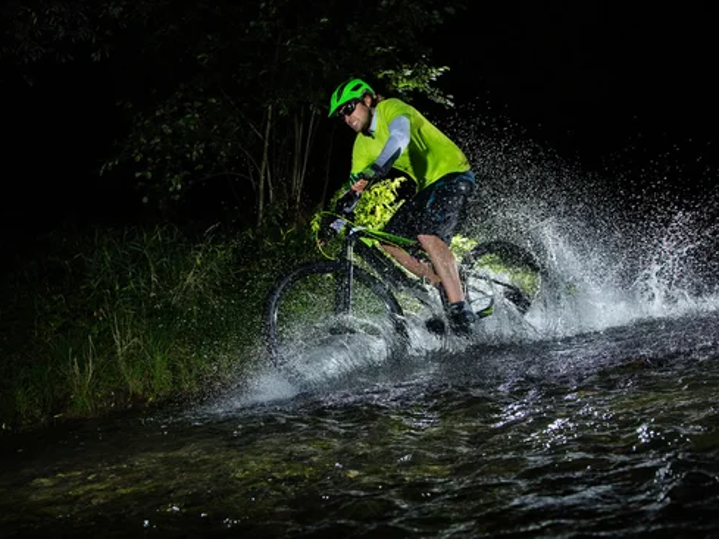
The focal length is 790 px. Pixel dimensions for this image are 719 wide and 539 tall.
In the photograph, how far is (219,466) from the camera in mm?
3749

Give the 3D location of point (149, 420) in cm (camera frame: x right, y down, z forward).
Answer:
(-142, 102, 534)

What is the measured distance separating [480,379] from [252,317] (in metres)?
2.94

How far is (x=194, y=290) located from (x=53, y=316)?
4.22 ft

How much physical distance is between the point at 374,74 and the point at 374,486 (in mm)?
7110

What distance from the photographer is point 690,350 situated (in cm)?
499

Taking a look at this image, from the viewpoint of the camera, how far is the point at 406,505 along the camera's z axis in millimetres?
2829

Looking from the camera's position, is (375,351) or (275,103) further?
(275,103)

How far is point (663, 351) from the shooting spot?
5083mm

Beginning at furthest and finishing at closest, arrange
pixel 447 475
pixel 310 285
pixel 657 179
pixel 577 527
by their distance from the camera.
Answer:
1. pixel 657 179
2. pixel 310 285
3. pixel 447 475
4. pixel 577 527

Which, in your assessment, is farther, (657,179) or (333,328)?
(657,179)

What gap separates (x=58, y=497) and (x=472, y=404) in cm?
214

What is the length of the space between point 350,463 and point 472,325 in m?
3.22

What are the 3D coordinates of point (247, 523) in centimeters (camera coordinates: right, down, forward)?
(-41, 93, 288)

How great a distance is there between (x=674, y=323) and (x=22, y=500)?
198 inches

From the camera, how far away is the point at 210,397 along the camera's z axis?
6.04 meters

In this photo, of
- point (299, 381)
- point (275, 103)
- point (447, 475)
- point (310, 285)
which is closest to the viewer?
point (447, 475)

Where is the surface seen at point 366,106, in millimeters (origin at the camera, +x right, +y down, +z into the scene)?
(57, -1256, 6051)

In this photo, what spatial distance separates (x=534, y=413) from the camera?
387 cm

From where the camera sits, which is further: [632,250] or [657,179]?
[657,179]

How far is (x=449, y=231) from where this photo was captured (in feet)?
20.7

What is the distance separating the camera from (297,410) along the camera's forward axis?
4.91 metres

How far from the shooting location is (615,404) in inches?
149
